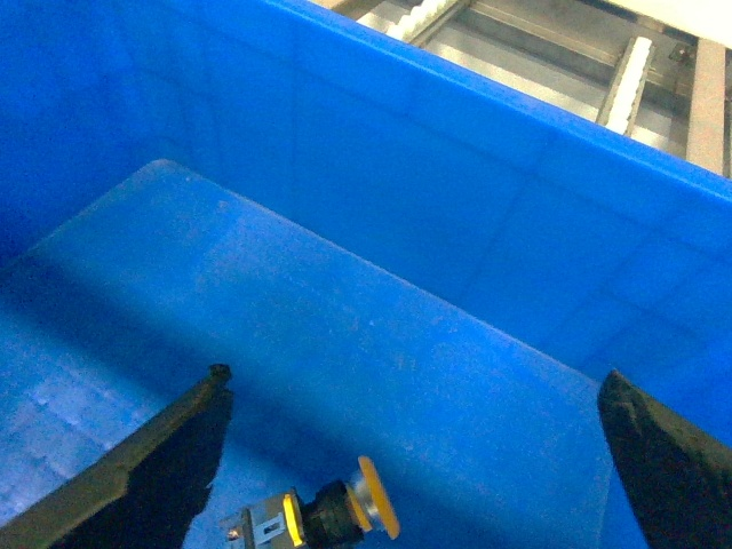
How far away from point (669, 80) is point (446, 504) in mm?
727

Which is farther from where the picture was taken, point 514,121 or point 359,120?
point 359,120

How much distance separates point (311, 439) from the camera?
0.270 meters

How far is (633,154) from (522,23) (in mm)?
685

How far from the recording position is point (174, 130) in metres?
0.337

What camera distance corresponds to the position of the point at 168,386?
275 millimetres

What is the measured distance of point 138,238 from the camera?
326mm

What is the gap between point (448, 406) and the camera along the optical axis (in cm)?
29.1

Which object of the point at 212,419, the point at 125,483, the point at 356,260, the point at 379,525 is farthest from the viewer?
the point at 356,260

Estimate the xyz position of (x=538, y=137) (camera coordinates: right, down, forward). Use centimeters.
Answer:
(7.6, -6.8, 20.9)

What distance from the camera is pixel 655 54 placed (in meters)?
0.695

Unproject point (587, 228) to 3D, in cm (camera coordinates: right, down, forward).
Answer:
(10.8, -2.9, 22.9)

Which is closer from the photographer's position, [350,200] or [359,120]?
[359,120]

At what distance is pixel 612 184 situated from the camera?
0.208 meters

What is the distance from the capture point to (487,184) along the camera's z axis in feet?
0.782

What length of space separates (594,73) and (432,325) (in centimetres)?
64.4

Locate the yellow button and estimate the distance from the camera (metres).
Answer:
(325, 520), 0.207 metres

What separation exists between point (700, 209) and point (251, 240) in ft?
0.887
